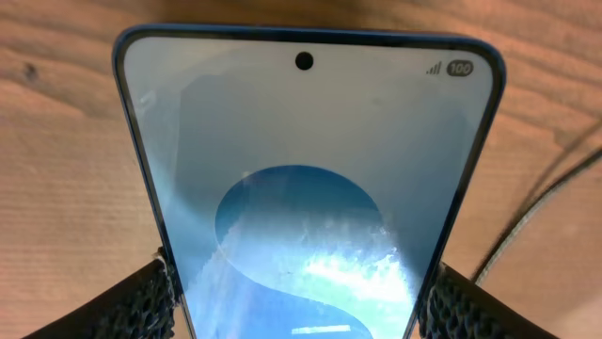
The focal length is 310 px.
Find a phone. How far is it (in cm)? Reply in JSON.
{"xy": [310, 130], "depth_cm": 7.0}
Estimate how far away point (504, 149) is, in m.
0.169
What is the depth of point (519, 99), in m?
0.158
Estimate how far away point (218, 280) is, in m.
0.092
